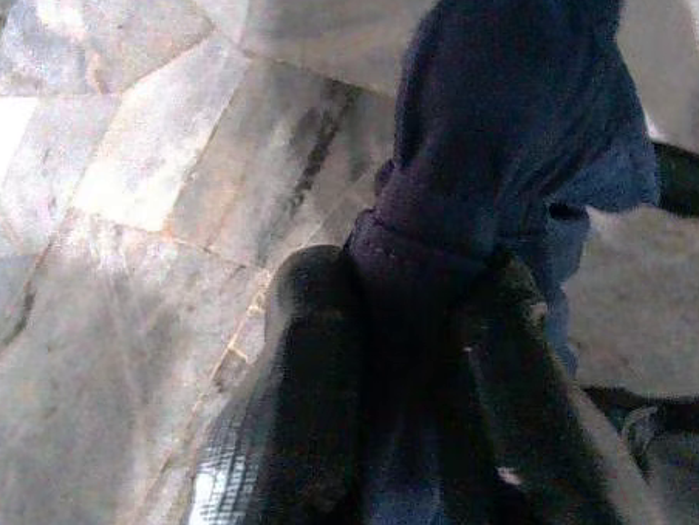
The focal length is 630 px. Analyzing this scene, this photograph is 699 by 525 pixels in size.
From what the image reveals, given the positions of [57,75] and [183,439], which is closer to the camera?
[183,439]

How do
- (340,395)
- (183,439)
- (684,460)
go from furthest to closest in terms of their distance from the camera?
(183,439) > (684,460) > (340,395)

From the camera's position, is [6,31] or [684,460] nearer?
[684,460]

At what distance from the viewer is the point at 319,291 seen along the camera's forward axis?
79 mm

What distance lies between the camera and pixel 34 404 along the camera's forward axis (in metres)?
0.860

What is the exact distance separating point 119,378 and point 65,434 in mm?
109

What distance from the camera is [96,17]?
0.916 m

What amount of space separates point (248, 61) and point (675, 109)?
21.29 inches

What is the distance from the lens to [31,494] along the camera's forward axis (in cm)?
84.5

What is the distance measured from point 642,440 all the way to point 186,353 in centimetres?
58.9

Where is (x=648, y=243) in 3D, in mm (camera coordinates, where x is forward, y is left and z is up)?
(700, -337, 21)

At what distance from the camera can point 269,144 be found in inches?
32.57

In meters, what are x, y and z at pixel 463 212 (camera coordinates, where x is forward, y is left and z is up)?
(0.079, -0.014, 0.006)

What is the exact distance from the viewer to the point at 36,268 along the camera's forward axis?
34.88 inches

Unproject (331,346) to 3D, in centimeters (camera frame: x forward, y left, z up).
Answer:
(7.1, 0.2, -0.9)

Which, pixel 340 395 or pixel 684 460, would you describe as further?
pixel 684 460

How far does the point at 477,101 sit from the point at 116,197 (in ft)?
2.829

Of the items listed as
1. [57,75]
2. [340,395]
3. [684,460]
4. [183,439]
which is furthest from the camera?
[57,75]

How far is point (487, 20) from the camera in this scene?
8.1 centimetres

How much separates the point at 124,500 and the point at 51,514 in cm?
11.1

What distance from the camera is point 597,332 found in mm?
701

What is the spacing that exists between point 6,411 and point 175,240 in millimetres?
341

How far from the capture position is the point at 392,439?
0.079 meters
